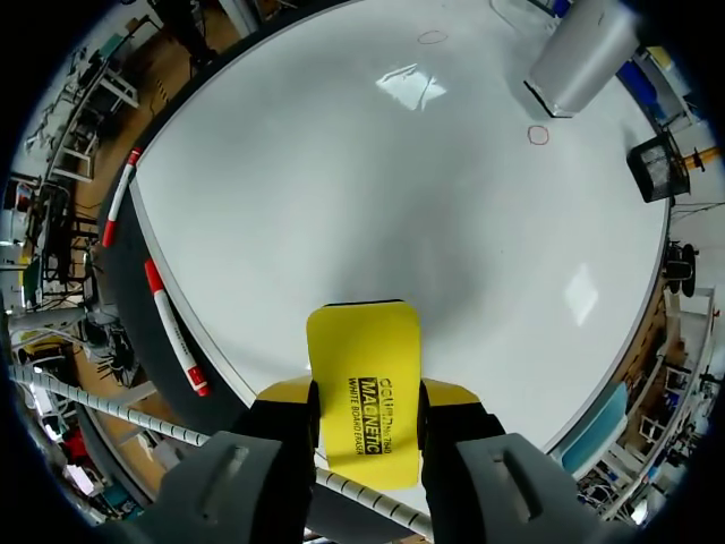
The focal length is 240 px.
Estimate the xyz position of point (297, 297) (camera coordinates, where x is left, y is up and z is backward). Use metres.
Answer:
(0.050, -0.014, -0.162)

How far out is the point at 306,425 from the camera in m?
0.069

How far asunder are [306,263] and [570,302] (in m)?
0.222

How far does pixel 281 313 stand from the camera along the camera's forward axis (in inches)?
6.39

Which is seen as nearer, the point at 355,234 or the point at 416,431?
the point at 416,431

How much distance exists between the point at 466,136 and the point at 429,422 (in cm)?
19.4

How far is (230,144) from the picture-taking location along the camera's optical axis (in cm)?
16.5

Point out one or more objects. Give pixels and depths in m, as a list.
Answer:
- red circle (539, 135): 0.153 m
- yellow eraser (365, 391): 0.092 m

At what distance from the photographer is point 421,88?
0.158m

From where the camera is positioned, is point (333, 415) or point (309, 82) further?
point (309, 82)

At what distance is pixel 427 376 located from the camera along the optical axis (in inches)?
6.25

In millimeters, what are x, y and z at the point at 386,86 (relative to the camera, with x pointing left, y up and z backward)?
(-16, 166, -159)

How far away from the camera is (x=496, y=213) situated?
0.156 m

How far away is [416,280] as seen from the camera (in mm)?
159

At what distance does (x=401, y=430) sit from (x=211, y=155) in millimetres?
254

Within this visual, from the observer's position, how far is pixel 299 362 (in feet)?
0.531

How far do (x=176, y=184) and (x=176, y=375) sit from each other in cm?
19.4
